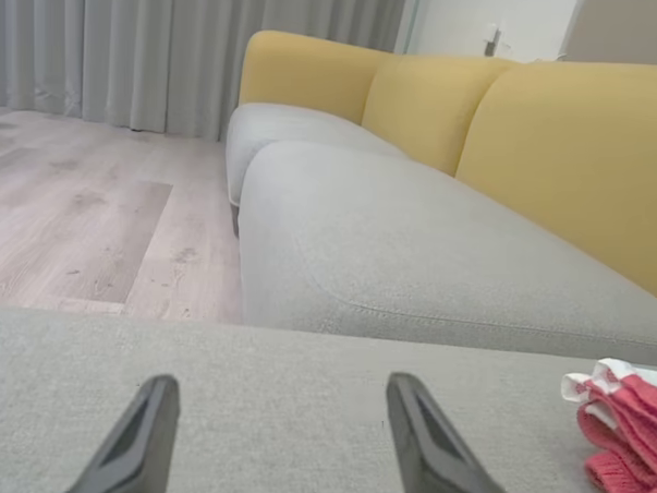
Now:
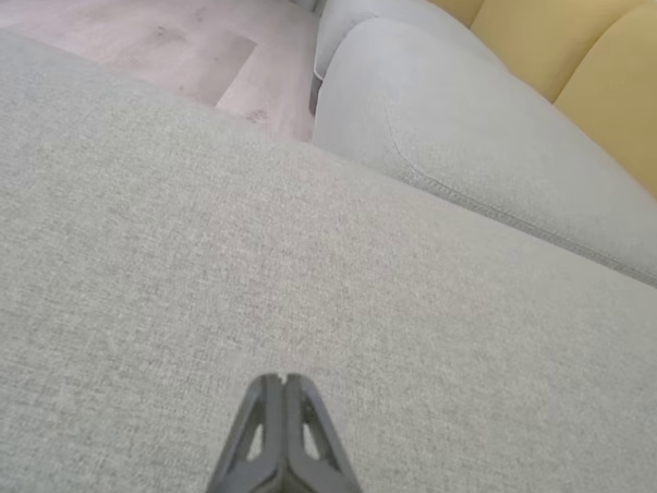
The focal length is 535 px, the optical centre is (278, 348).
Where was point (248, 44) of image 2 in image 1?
[165, 188]
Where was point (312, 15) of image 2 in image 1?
[218, 145]
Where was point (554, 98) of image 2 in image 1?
[454, 171]
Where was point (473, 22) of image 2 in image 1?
[362, 118]
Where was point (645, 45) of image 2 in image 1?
[520, 106]
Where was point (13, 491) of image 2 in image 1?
out of view
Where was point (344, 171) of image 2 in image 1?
[256, 360]
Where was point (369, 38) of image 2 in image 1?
[270, 165]
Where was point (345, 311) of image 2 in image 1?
out of view
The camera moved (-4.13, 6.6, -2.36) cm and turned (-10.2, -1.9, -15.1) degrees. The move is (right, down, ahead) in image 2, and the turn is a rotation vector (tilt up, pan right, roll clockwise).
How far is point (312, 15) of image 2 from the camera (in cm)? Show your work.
Same point in image 1: (218, 145)
Lens distortion: small
Corrected for the turn = (218, 145) rotated by (10.2, 1.9, 15.1) degrees = (304, 21)
Disparity in x = 304 − 312 = -8 px, too small to triangulate
Depth by eye ≈ 305.9 cm
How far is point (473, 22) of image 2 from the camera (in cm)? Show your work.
Same point in image 1: (362, 118)
Lens distortion: too large to triangulate
Depth by eye ≈ 235.3 cm
